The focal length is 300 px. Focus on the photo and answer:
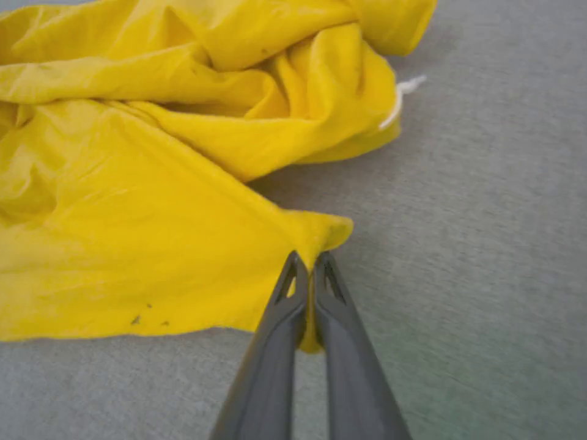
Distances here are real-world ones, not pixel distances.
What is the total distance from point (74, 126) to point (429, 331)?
7.39 inches

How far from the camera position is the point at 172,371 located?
128 millimetres

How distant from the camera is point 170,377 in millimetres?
128

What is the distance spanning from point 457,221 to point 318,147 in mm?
66

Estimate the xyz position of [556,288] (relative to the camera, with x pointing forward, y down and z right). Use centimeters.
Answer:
(10.7, 2.6, 9.9)

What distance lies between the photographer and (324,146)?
114 mm

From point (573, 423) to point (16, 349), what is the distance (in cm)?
24.0

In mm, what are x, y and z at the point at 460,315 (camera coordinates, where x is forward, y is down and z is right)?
(110, 36, 63)

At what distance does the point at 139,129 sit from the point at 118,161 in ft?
0.060

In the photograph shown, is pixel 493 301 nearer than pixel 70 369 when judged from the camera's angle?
Yes

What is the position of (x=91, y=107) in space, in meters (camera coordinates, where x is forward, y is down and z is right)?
(0.151, -0.055, -0.099)

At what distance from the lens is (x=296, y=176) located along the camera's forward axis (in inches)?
5.74

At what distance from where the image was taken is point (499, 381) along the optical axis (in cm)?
10.1

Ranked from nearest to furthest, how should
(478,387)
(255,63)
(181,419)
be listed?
(478,387)
(181,419)
(255,63)

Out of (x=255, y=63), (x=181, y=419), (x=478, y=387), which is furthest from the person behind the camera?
(x=255, y=63)

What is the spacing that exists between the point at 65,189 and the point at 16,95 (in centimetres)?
7.8

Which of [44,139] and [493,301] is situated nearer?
[493,301]

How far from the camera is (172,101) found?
0.487 ft

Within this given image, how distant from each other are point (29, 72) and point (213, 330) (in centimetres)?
17.9

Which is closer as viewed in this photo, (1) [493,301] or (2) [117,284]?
(1) [493,301]

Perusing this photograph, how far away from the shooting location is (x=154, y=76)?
0.141 m

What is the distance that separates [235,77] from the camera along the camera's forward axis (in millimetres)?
145

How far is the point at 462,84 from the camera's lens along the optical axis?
0.151 m
